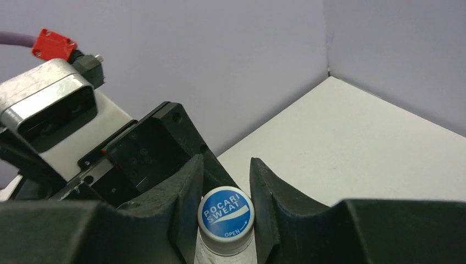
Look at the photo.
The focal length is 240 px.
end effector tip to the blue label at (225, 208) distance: 0.035 m.
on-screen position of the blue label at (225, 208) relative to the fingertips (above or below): Below.
